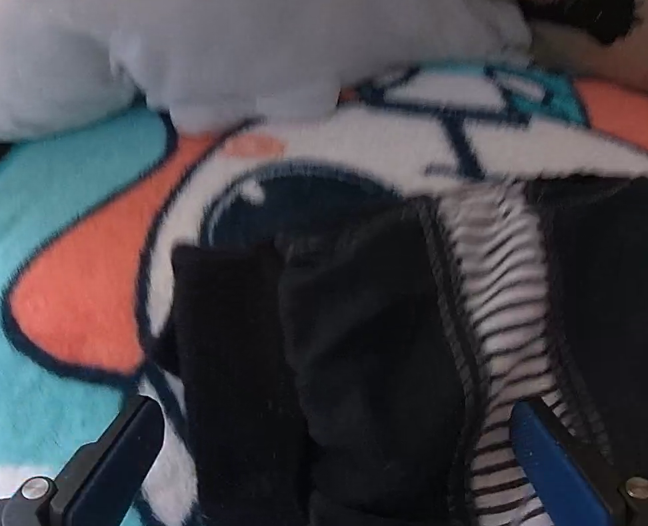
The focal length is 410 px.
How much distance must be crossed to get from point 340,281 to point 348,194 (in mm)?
89

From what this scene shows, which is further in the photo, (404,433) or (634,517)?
(404,433)

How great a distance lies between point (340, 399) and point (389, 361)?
0.02 metres

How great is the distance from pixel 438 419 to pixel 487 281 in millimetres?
48

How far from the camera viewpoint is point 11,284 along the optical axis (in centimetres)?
17.0

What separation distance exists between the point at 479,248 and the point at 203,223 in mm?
124

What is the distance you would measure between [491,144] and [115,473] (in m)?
0.23

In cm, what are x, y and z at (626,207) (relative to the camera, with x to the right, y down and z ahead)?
(13.7, -2.7, 14.8)

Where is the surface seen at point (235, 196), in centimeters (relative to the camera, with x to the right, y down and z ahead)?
(-4.4, -3.3, 19.8)

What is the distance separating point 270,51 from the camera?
20.6cm

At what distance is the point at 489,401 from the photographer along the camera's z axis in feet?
0.32

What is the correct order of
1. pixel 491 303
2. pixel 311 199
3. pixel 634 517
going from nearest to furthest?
pixel 634 517 → pixel 491 303 → pixel 311 199

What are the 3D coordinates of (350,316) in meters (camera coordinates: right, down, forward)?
(0.007, 0.014, 0.105)

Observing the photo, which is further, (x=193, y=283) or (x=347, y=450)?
(x=193, y=283)

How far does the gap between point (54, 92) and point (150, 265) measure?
0.528ft

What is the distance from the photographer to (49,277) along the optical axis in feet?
0.56

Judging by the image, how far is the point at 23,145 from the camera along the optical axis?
25.7cm

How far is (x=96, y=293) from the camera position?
16.4cm

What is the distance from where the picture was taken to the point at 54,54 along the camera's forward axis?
0.19 meters

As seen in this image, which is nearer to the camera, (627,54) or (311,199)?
(311,199)

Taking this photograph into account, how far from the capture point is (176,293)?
118 mm

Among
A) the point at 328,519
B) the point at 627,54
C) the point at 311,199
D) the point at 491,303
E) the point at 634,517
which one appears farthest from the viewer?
the point at 627,54

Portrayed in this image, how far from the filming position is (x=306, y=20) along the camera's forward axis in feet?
0.65
